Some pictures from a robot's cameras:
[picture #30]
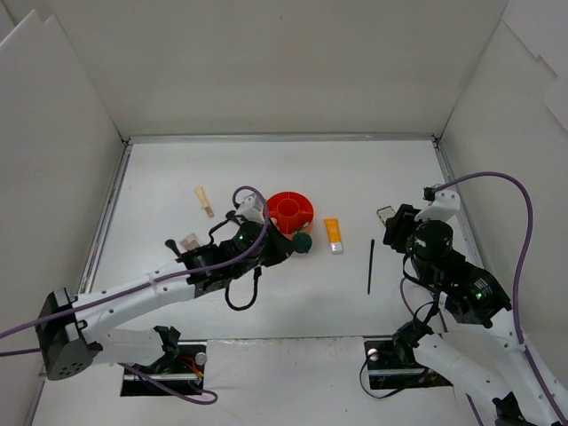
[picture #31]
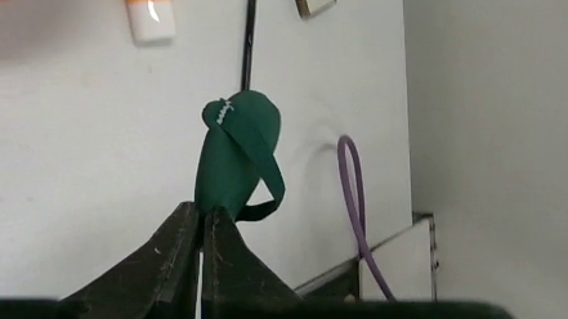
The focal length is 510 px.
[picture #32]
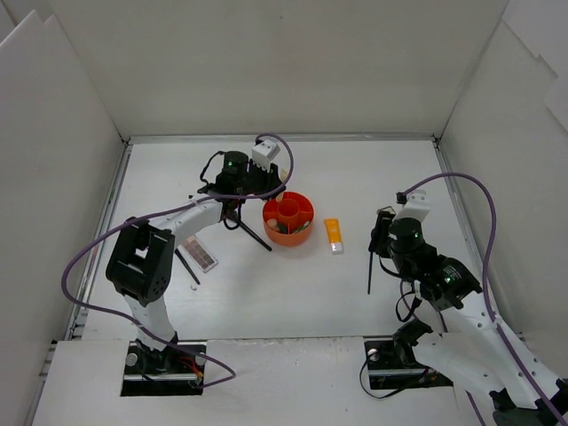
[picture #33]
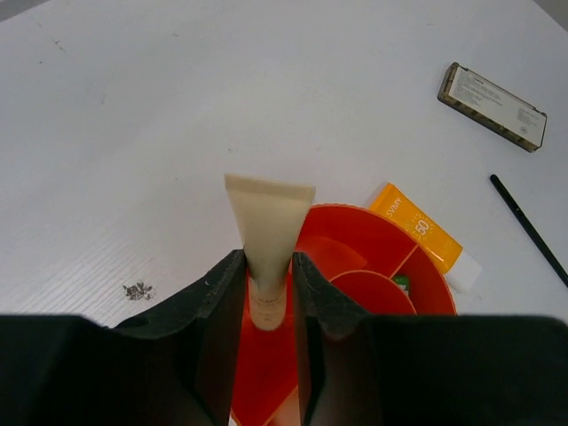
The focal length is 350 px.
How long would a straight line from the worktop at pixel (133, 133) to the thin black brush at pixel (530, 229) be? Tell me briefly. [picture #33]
Around 0.395 meters, point to point.
